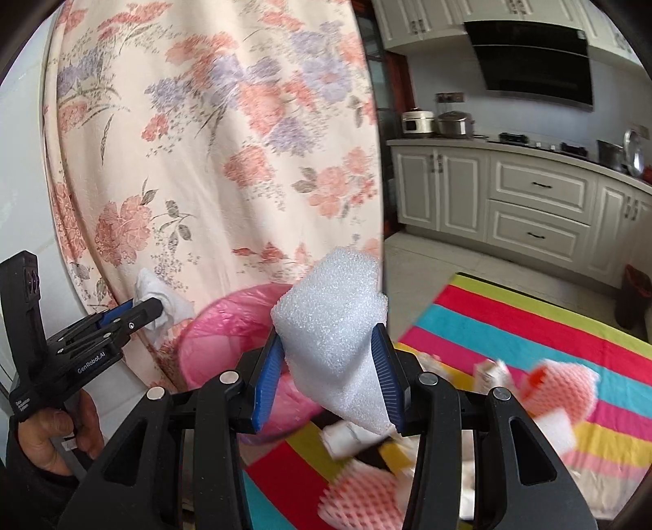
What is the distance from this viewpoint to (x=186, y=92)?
0.276 metres

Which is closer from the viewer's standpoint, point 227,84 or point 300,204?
point 227,84

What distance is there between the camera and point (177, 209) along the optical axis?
0.341 meters

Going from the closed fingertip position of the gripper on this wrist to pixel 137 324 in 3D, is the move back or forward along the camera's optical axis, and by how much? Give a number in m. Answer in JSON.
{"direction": "forward", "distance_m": 0.034}

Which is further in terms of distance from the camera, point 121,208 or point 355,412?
point 121,208

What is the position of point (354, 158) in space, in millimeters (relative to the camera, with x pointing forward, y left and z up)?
(527, -61, 250)

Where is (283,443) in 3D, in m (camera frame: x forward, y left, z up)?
(0.254, 0.053, -0.215)

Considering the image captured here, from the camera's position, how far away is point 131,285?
0.284m

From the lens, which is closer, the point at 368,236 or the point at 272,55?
the point at 272,55

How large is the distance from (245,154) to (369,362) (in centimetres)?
34.9

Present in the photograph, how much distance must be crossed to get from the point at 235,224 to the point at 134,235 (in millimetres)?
174

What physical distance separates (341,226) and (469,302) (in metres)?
0.318

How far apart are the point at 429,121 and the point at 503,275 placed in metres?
1.246

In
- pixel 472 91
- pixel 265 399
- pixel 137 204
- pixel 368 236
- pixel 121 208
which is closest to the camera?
pixel 265 399

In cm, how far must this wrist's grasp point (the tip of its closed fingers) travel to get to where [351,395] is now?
4.0

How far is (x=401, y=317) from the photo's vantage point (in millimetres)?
1261

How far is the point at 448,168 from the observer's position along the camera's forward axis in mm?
1469

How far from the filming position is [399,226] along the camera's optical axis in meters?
2.185

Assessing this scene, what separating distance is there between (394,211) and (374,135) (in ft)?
5.686

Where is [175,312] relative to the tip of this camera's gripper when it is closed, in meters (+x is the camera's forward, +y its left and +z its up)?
(0.069, 0.141, -0.003)

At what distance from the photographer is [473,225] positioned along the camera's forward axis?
1520 millimetres

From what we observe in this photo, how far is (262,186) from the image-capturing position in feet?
1.252

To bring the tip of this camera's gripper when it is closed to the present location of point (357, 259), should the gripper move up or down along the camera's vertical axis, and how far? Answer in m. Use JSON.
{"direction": "up", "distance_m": 0.042}

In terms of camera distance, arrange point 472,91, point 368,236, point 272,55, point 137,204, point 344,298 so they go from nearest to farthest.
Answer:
point 344,298, point 137,204, point 272,55, point 368,236, point 472,91

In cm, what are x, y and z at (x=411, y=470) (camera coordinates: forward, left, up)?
(14.1, -6.5, -15.7)

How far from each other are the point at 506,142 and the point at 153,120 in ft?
5.653

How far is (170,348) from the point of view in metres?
0.334
